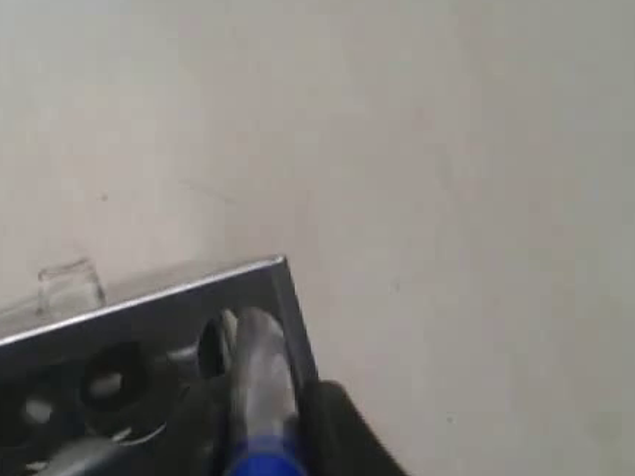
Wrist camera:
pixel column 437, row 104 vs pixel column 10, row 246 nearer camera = Pixel column 10, row 246
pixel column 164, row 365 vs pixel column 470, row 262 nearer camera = Pixel column 164, row 365
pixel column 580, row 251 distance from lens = 30 cm
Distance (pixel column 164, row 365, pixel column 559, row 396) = 19 cm
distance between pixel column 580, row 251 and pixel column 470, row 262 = 5 cm
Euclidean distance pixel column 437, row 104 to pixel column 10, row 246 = 16 cm
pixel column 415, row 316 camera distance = 27 cm
